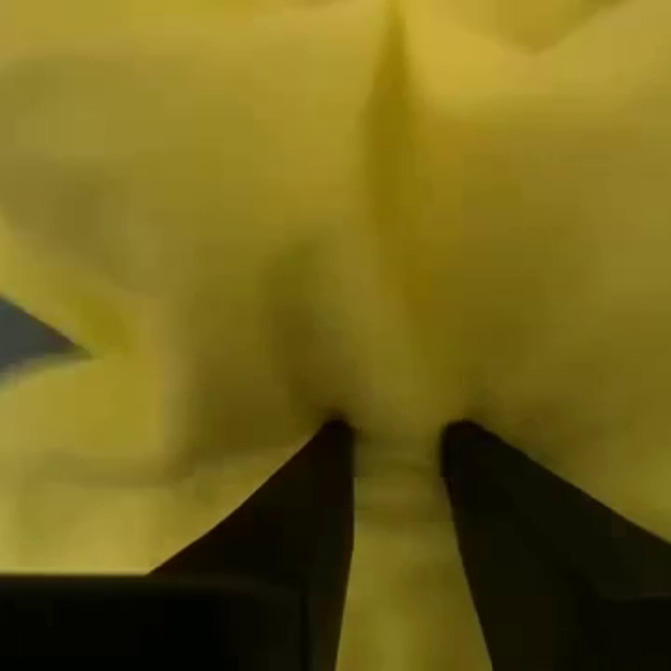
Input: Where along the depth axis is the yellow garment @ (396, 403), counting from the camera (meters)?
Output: around 0.108m
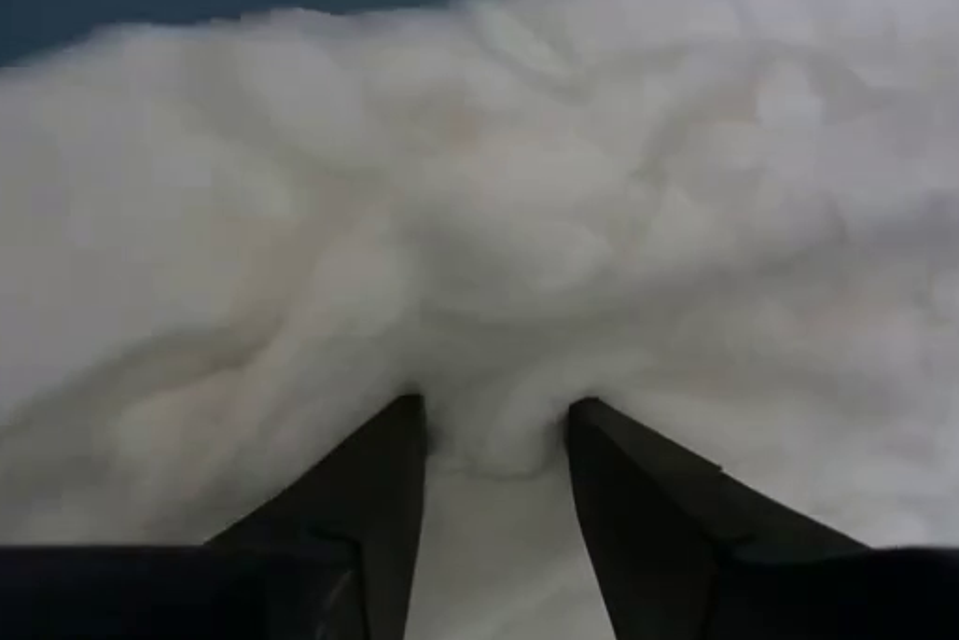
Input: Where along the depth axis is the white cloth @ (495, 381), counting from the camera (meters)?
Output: around 0.113m
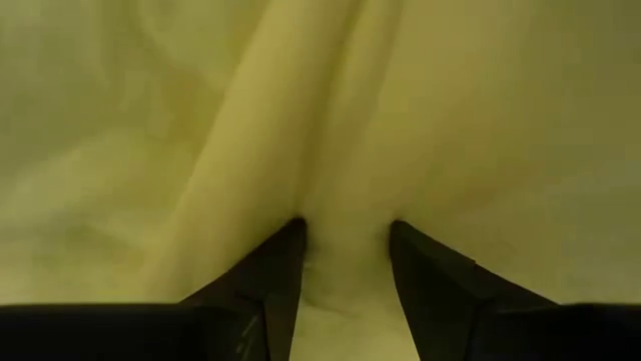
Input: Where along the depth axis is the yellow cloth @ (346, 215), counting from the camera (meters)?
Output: around 0.112m
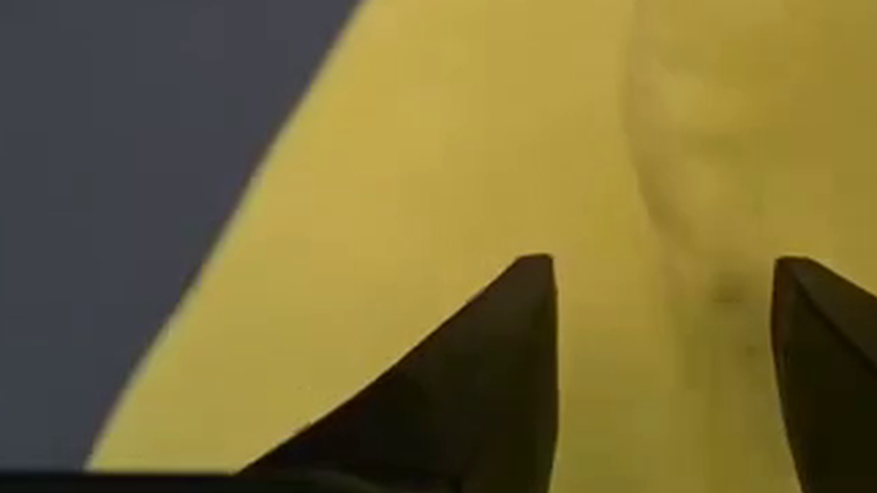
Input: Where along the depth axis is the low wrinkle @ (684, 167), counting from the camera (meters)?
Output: around 0.141m
